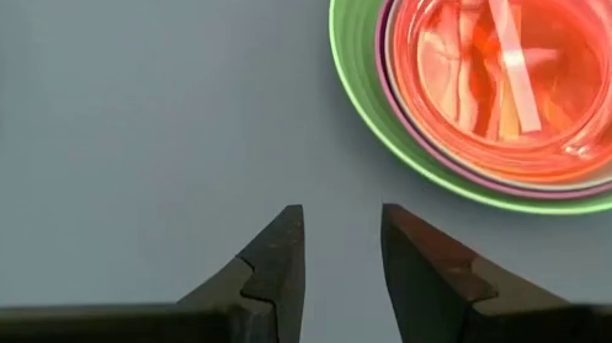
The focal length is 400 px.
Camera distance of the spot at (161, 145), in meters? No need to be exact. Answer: Estimated at 0.29 meters.
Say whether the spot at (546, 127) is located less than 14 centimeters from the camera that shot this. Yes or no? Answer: no
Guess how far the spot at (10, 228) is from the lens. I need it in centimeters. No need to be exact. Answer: About 28 centimeters from the camera.
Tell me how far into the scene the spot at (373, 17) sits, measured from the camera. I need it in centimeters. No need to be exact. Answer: Maybe 29 centimeters.
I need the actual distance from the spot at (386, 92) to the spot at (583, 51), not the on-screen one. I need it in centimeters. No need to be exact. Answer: My estimate is 14 centimeters.
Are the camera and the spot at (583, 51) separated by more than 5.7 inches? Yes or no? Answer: yes
